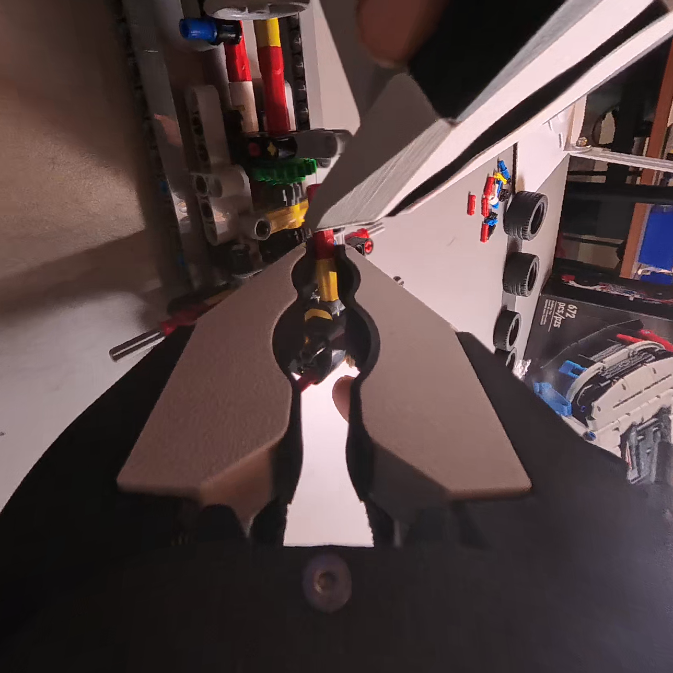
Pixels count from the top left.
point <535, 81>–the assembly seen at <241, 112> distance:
90 mm
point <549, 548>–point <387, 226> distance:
198 mm
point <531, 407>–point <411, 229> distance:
196 mm
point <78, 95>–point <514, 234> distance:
365 mm
